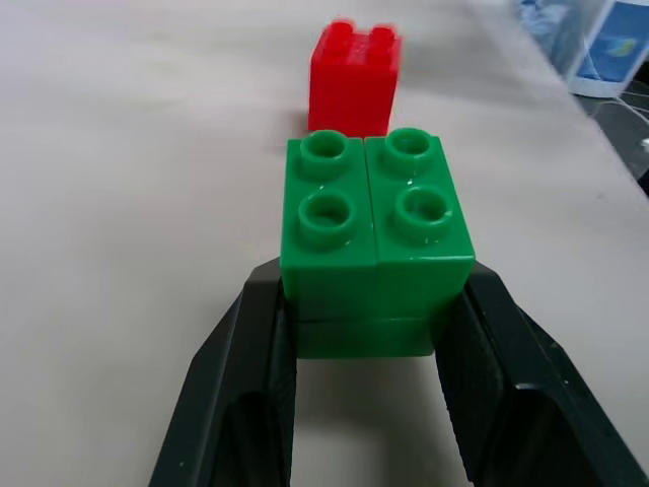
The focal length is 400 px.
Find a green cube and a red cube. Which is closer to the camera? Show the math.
Green cube: pixel (328, 259), depth ≈ 6.9 cm
Red cube: pixel (355, 65), depth ≈ 13.4 cm
Depths: 6.9 < 13.4
Answer: green cube
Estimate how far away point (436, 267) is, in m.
0.069
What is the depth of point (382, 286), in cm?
7.2
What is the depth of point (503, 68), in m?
0.219
